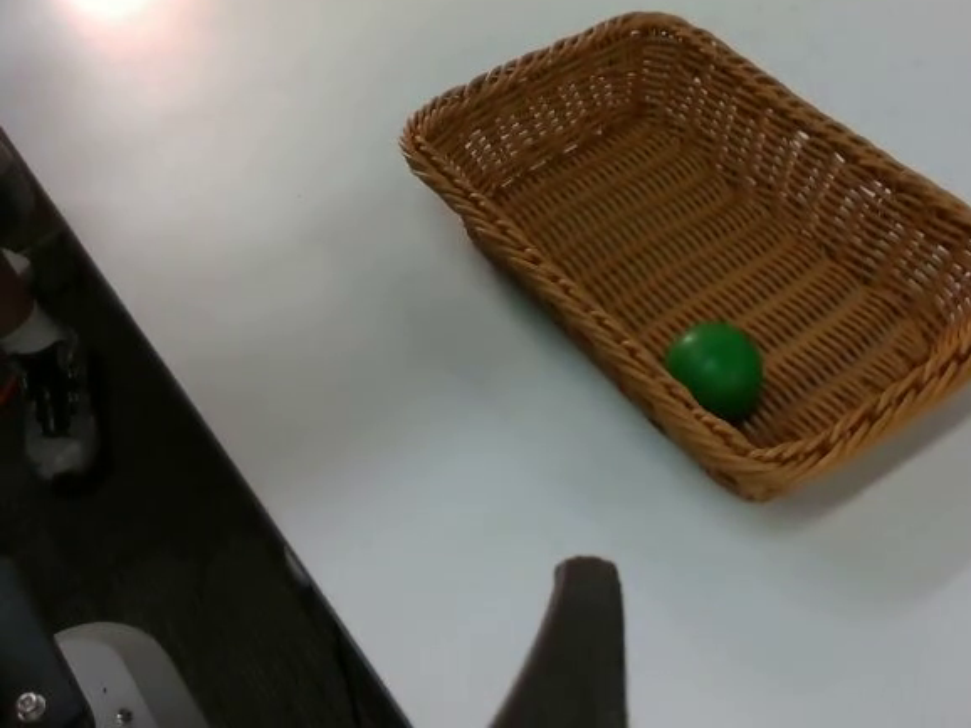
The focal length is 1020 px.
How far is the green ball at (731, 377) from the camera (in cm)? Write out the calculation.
Real size ≈ 4.3 cm
Endpoints: (686, 332), (757, 404)
Size in the image = √((757 - 686)² + (404 - 332)²) = 101 px
Depth = focal length × real size / size in the image = 1020 × 4.3 / 101 = 43.4 cm
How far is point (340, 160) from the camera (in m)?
0.62
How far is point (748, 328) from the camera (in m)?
0.49
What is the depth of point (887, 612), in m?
0.41
